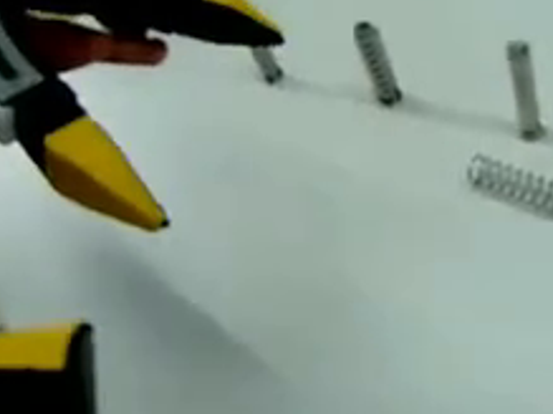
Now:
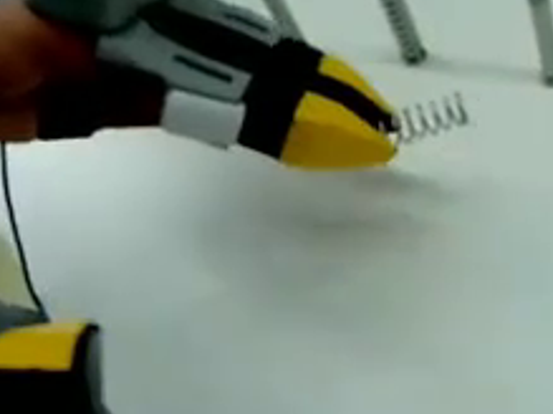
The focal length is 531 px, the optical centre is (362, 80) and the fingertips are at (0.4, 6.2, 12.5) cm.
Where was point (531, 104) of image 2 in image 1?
[507, 153]
